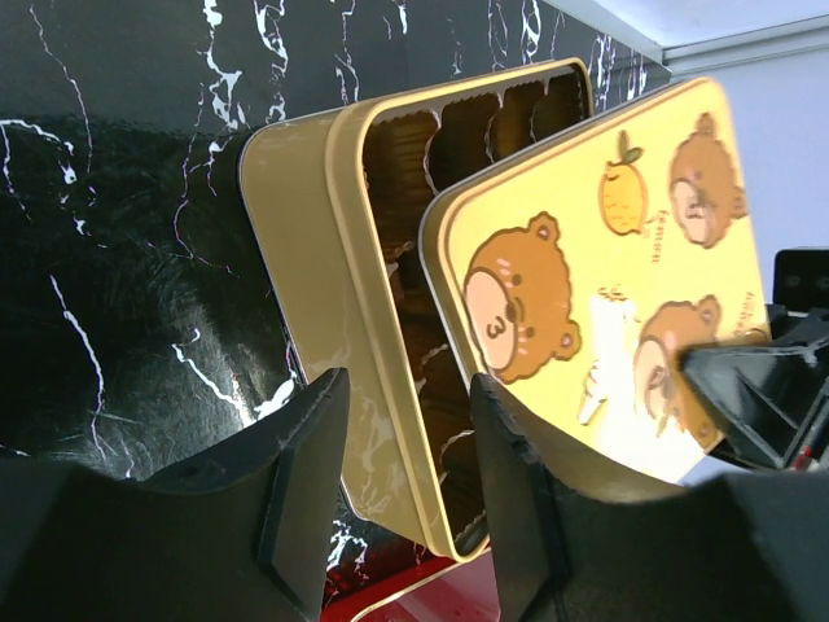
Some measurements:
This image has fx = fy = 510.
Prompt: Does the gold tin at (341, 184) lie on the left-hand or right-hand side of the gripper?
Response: left

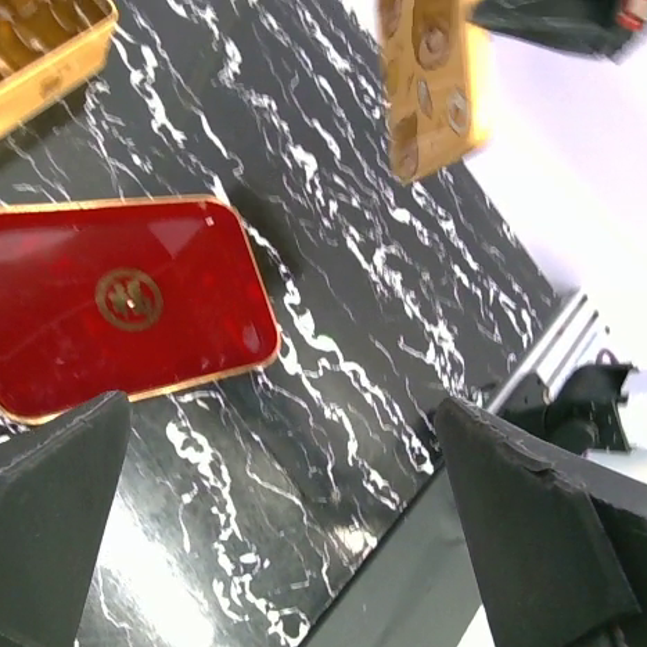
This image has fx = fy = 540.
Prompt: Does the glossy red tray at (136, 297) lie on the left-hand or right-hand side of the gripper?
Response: left

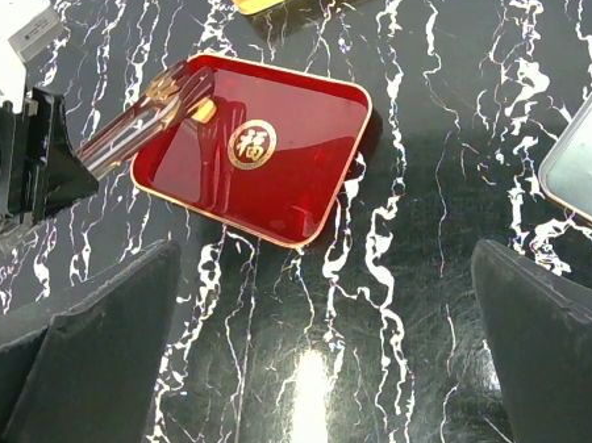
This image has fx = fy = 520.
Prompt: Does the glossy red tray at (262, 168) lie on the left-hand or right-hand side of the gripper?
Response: left

